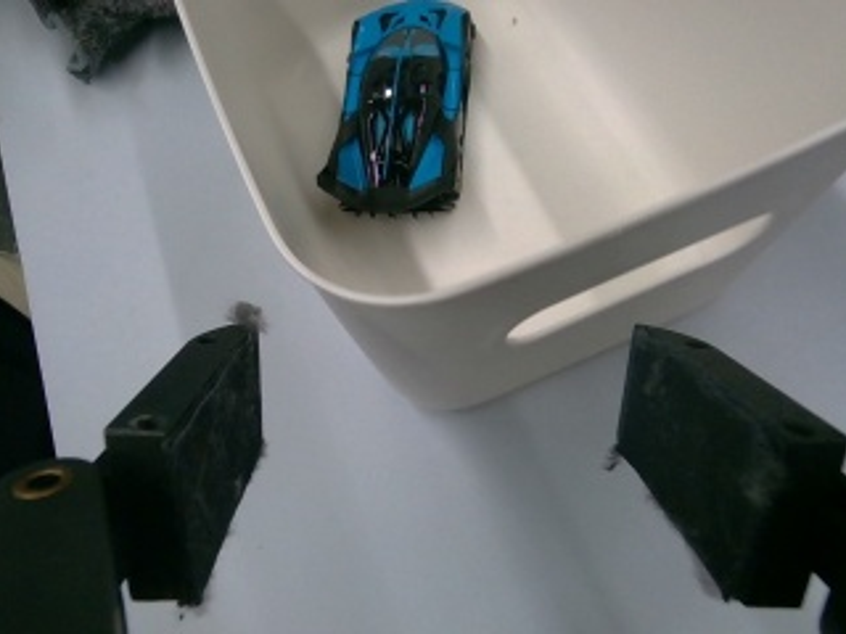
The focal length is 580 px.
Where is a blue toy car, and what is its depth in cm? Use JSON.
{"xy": [400, 106], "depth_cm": 28.6}
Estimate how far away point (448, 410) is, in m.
0.258
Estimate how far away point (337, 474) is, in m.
0.261
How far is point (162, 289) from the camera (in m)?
0.314
